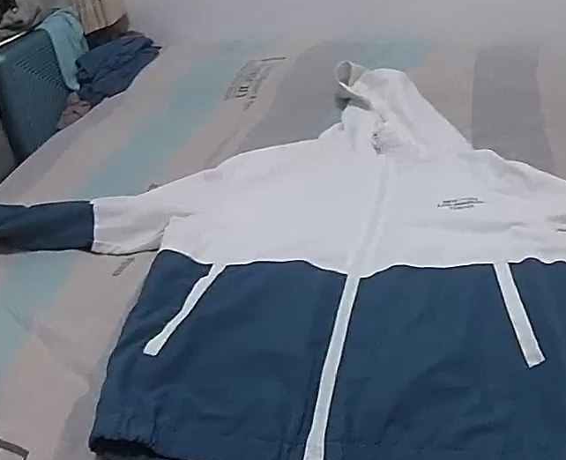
Of the spot at pixel (63, 338) and the spot at pixel (536, 117), nearest the camera position is the spot at pixel (63, 338).
The depth of the spot at pixel (23, 441) is 517 millimeters.
In this image, the depth of the spot at pixel (70, 70) is roughly 1414 millimeters.
Given the spot at pixel (539, 258) and the spot at pixel (255, 126), the farther one from the lens is the spot at pixel (255, 126).
In camera coordinates, the spot at pixel (406, 122) has a depth of 969 millimeters.
distance from the spot at pixel (70, 70) to the spot at pixel (536, 117) is roughly 1202 millimeters
